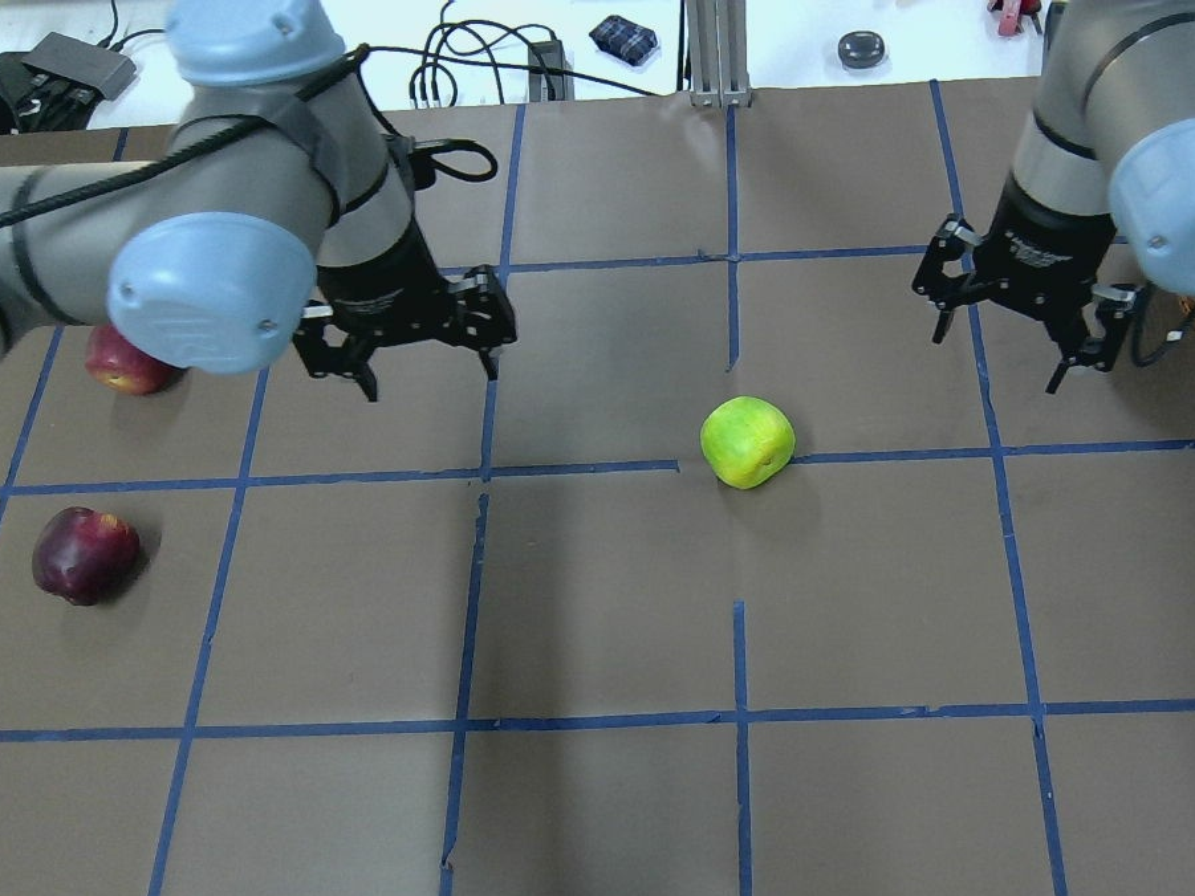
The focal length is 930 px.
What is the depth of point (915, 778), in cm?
76.0
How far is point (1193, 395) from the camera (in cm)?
88.7
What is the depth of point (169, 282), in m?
0.386
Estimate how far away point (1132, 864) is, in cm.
72.2
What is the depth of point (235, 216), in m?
0.404
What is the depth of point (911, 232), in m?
0.985
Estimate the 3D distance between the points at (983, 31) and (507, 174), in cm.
65.3
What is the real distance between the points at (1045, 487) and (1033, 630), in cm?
13.9
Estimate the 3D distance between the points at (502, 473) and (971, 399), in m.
0.461
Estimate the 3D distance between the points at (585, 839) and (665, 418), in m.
0.389
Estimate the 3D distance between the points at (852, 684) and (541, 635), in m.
0.277
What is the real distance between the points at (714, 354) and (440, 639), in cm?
37.9
